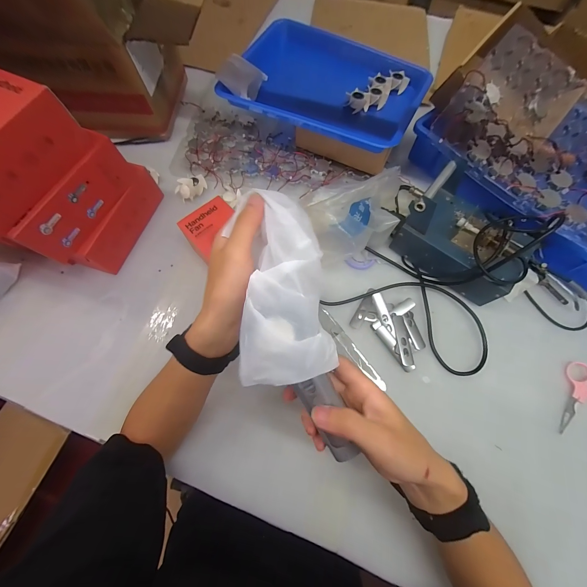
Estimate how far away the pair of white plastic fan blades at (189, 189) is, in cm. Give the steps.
Edge pixels: (175, 188), (207, 188)
True span parallel to the image plane ≈ 6.1 cm
Apparent span = 207 − 175 = 32 px
Focal length ≈ 260 px
Depth = focal length × true span ÷ apparent span = 260 × 6.1 ÷ 32 = 49.6 cm
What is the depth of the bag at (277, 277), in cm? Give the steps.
Edge pixels: (265, 189), (288, 385)
True span parallel to the image plane ≈ 16.3 cm
Apparent span = √((288 − 265)² + (385 − 189)²) = 197 px
Depth = focal length × true span ÷ apparent span = 260 × 16.3 ÷ 197 = 21.5 cm
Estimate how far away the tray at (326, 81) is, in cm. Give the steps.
Edge pixels: (242, 54), (415, 113)
True span parallel to the image plane ≈ 33.6 cm
Apparent span = √((415 − 242)² + (113 − 54)²) = 183 px
Depth = focal length × true span ÷ apparent span = 260 × 33.6 ÷ 183 = 47.7 cm
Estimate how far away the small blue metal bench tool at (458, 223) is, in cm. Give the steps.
Edge pixels: (415, 199), (515, 296)
True span parallel to the image plane ≈ 21.9 cm
Apparent span = √((515 − 415)² + (296 − 199)²) = 139 px
Depth = focal length × true span ÷ apparent span = 260 × 21.9 ÷ 139 = 41.0 cm
